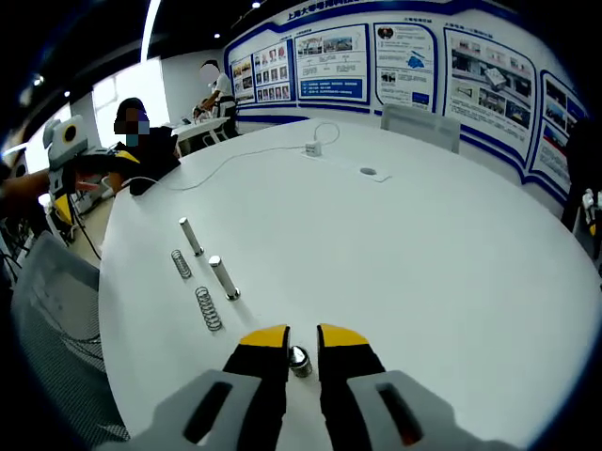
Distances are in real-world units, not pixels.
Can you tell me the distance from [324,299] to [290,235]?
0.109 meters

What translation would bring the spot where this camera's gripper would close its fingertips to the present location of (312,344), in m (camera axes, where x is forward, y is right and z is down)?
(0.034, 0.004, 0.039)

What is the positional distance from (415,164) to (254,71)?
3.870m

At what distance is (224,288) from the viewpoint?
0.618 ft

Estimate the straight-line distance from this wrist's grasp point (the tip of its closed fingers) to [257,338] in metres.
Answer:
0.046

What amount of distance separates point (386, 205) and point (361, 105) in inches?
87.37

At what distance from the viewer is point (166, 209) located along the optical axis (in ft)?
1.176

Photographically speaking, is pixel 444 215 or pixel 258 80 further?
pixel 258 80

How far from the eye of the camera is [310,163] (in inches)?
18.96

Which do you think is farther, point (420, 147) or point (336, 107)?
point (336, 107)

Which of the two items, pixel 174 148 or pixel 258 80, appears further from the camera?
pixel 258 80

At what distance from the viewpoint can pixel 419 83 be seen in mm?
1274

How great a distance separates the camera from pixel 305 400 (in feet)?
0.389

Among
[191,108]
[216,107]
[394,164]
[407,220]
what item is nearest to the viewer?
[407,220]

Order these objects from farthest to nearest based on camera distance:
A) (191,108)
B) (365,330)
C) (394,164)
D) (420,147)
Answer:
(191,108) > (420,147) > (394,164) > (365,330)

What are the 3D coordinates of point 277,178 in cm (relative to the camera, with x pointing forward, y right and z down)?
(41.9, -6.0, -11.9)

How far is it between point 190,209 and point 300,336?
0.320m

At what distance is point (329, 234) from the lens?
0.890ft

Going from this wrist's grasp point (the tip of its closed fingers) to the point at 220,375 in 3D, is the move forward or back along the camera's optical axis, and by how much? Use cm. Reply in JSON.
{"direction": "back", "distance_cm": 6.9}

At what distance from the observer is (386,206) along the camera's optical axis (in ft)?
1.050

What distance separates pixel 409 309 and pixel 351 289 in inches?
2.69

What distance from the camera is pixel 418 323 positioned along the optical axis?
0.162 metres

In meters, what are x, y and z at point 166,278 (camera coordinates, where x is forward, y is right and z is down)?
(0.218, -0.187, 0.062)

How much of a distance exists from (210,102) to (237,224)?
2.487 meters

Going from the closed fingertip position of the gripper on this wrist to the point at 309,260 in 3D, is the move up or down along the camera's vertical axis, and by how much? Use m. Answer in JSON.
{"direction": "up", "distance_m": 0.028}

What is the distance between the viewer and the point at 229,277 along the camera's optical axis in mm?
183

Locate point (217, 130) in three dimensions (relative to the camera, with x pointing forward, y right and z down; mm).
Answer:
(2065, -1076, -1277)
